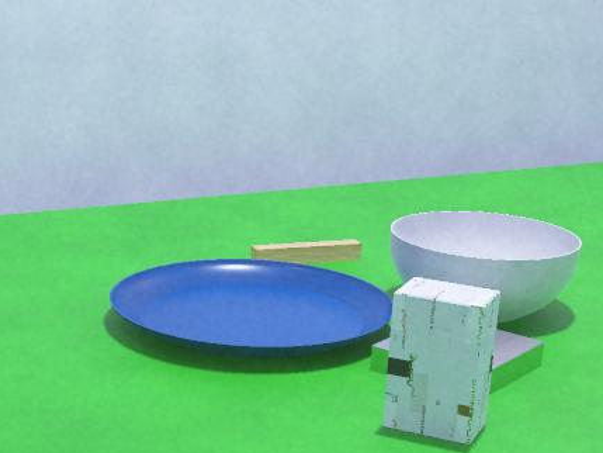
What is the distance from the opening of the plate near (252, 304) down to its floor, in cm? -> 1.3cm
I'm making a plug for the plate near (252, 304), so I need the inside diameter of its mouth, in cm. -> 18.2cm
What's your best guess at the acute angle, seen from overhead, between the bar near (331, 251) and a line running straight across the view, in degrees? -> 23 degrees
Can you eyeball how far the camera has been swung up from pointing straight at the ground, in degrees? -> 76 degrees
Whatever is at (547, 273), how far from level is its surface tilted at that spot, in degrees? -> 84 degrees
